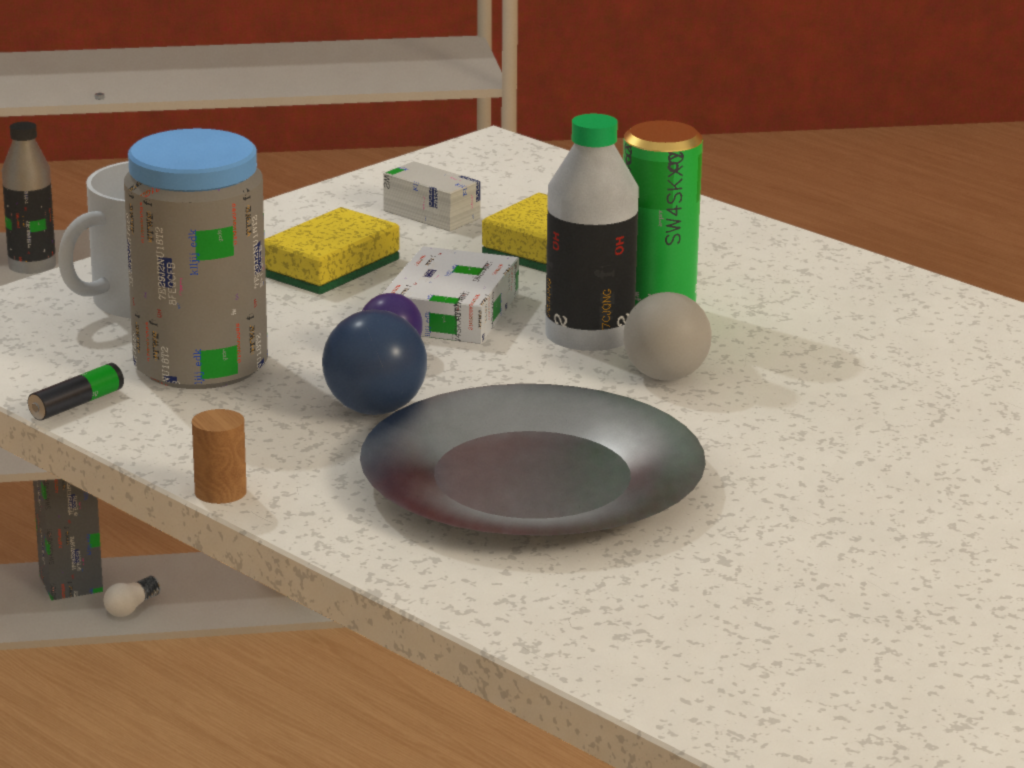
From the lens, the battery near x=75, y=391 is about 1.74m away.
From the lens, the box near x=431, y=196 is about 2.04m away.
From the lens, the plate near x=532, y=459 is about 1.68m away.
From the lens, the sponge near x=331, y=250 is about 1.93m away.
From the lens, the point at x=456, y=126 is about 4.94m away.
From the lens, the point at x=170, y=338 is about 1.76m away.
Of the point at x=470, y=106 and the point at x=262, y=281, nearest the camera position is the point at x=262, y=281.
